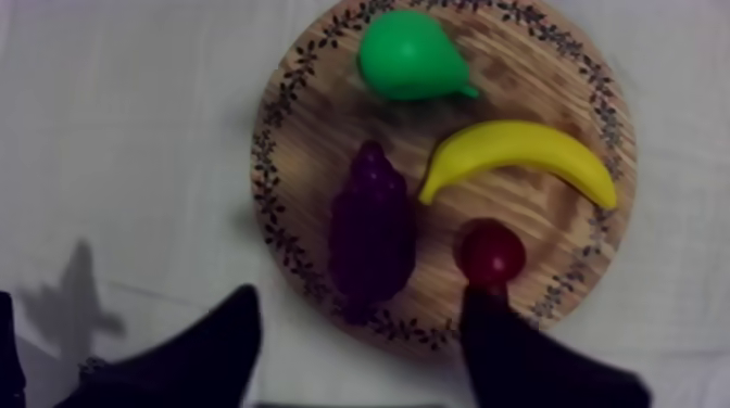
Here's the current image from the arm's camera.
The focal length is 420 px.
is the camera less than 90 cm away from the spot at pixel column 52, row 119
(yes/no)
yes
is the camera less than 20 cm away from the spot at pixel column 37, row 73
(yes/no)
no
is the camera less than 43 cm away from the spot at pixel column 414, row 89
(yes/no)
yes
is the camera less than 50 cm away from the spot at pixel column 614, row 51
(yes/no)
yes
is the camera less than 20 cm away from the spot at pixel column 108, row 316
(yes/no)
no
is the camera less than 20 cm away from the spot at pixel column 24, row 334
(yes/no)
no
